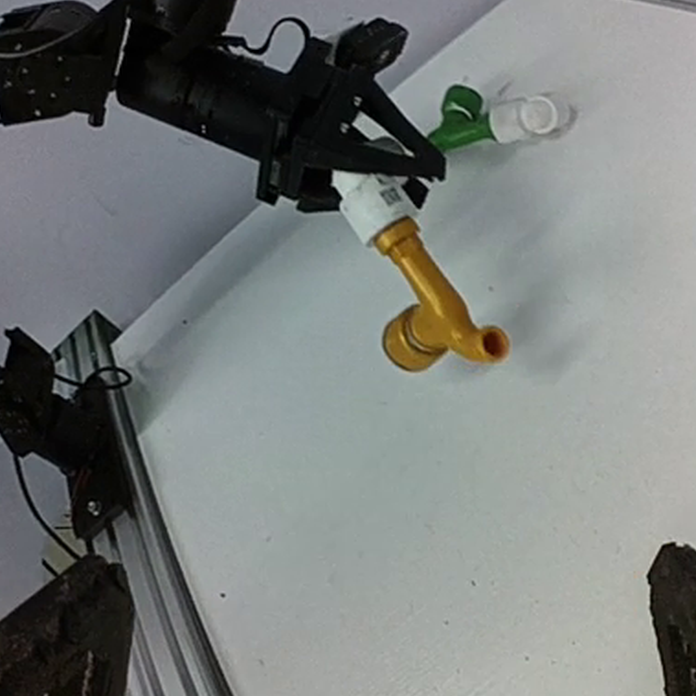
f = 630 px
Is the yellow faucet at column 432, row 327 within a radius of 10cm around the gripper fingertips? no
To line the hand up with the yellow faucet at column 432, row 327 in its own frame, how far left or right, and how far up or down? right: 2.5cm / down: 9.9cm
